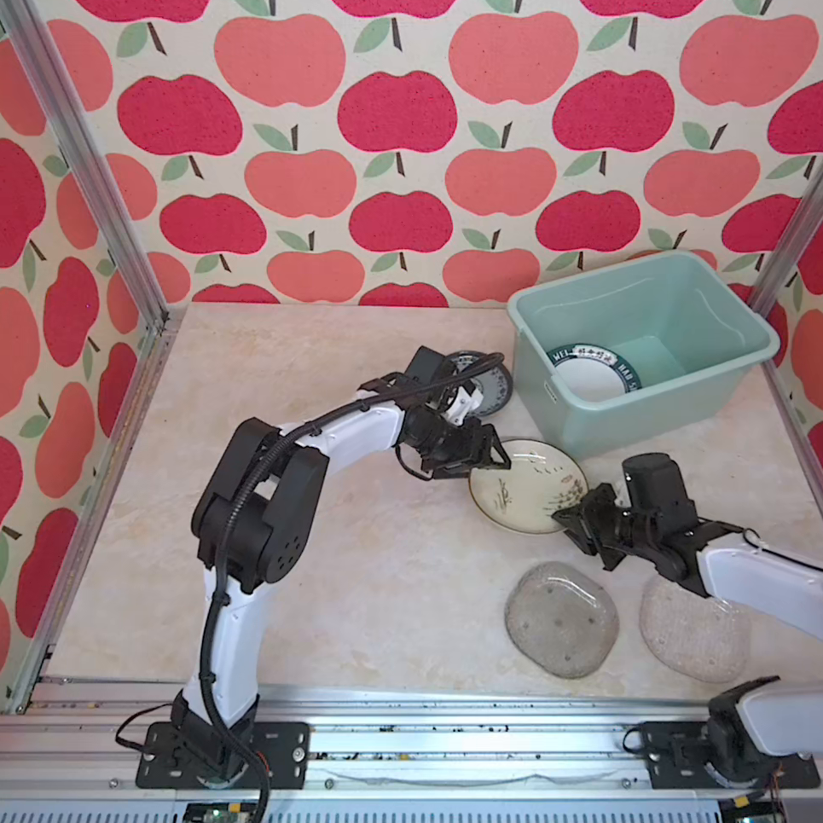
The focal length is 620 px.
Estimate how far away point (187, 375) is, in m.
1.151
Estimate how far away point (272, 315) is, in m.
1.247
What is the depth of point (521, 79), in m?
0.935
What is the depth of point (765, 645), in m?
0.833
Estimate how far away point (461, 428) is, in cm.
88.5
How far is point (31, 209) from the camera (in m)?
0.903
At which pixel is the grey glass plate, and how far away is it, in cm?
(560, 619), 86.7 cm
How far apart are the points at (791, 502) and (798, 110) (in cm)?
61.0
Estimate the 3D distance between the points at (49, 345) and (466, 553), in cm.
68.6
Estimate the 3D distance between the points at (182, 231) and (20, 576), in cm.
60.8
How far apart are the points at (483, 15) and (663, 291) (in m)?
0.531
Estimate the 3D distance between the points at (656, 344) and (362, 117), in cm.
67.0
